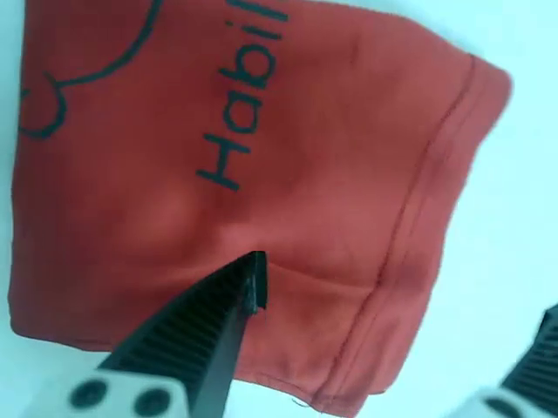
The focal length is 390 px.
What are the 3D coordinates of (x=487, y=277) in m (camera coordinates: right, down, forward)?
(0.087, 0.030, 0.173)

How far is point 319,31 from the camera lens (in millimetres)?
131

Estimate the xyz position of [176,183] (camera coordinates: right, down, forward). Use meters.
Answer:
(-0.042, -0.010, 0.149)

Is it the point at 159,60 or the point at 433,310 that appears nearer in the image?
the point at 159,60

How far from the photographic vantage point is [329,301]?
16.7 centimetres

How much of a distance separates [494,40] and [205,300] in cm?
12.6

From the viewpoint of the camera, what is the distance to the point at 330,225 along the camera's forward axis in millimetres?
156

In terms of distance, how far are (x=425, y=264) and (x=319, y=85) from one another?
0.283 ft

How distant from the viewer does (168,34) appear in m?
0.133

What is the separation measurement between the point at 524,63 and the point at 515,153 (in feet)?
0.107

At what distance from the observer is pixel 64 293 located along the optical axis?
0.535 feet

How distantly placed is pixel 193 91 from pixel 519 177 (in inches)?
5.01

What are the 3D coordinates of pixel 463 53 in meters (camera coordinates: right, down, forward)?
(0.059, -0.053, 0.134)

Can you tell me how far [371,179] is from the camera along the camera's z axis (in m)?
0.150

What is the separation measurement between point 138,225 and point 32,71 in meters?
0.065

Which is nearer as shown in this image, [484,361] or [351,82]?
[351,82]

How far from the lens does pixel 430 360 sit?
0.641 ft

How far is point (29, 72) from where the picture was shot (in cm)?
13.8

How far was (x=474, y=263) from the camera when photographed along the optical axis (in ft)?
0.559

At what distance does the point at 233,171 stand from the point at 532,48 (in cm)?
11.2

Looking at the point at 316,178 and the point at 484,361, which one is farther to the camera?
the point at 484,361
